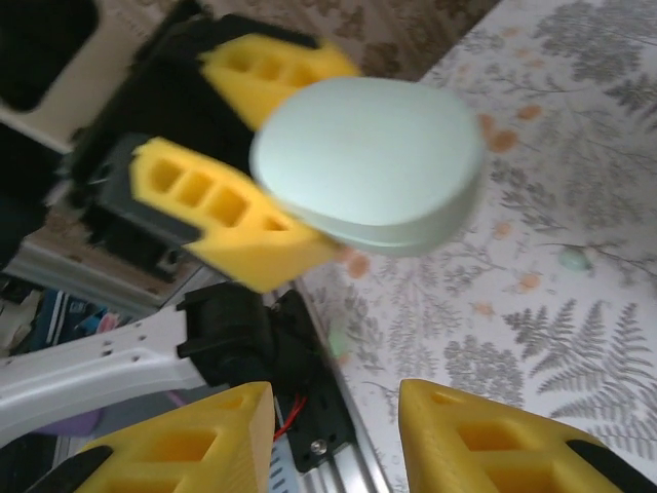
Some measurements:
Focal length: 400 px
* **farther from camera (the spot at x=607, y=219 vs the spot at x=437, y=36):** The spot at x=437, y=36.
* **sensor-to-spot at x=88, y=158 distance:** 13.0 centimetres.
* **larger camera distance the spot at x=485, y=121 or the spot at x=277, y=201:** The spot at x=485, y=121.
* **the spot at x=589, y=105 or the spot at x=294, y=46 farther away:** The spot at x=589, y=105.
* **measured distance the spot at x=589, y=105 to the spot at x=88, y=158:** 41.4 centimetres.
